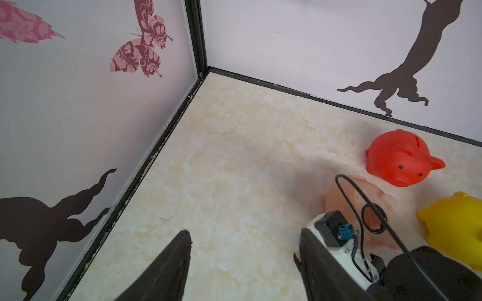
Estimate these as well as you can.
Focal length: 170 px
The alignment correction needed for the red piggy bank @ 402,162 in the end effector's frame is 0.325 m right and 0.098 m down.
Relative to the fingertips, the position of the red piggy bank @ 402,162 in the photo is higher.
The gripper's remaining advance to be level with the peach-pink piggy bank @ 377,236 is 0.114 m.
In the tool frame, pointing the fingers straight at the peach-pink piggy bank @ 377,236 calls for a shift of 0.213 m right and 0.155 m down.
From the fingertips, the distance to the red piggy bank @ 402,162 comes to 0.409 m.
